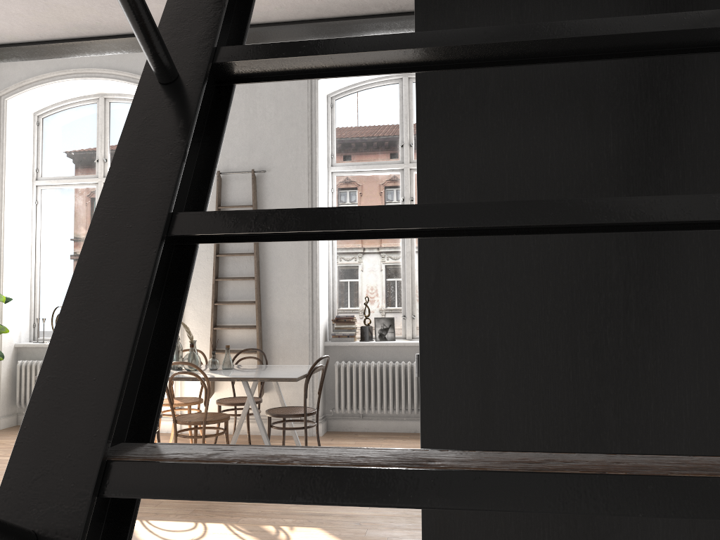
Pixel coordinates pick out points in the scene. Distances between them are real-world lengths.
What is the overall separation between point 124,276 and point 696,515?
495 millimetres

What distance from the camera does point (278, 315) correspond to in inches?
258

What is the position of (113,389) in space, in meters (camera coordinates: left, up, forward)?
(0.20, -0.09, 0.51)

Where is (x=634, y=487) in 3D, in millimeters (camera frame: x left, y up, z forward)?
(-190, -147, 431)

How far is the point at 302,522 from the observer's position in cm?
383

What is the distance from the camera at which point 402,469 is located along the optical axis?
1.50ft

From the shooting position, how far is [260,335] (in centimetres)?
651

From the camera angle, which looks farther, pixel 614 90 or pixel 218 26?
pixel 614 90

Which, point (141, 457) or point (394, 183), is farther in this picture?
point (394, 183)

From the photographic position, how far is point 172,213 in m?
0.62

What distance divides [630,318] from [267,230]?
791mm

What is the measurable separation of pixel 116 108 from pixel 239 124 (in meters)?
1.85

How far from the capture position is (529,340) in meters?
1.14

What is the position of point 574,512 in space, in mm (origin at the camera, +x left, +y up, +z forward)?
(-147, -163, 428)

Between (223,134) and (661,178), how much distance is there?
0.80m

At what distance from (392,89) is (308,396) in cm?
351

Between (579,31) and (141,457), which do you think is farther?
(579,31)

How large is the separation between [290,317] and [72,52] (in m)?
4.08

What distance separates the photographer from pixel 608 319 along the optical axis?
1.13m

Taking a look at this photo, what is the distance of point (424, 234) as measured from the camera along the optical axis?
0.63 metres

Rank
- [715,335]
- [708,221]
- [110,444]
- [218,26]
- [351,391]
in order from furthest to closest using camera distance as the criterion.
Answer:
[351,391], [715,335], [218,26], [708,221], [110,444]

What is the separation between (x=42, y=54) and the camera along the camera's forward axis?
2.77 metres

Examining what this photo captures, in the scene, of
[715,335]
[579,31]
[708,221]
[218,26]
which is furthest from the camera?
[715,335]
